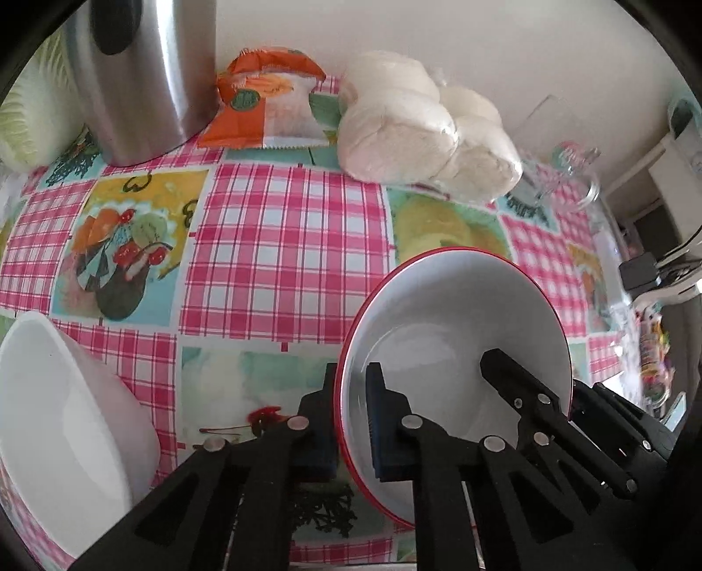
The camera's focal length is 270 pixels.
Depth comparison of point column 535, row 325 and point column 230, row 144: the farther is point column 230, row 144.
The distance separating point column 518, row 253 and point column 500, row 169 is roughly 8.3 centimeters.
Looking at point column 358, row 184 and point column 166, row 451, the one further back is point column 358, row 184.
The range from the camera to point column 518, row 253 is 20.7 centimeters.
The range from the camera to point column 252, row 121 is 14.5 centimeters.
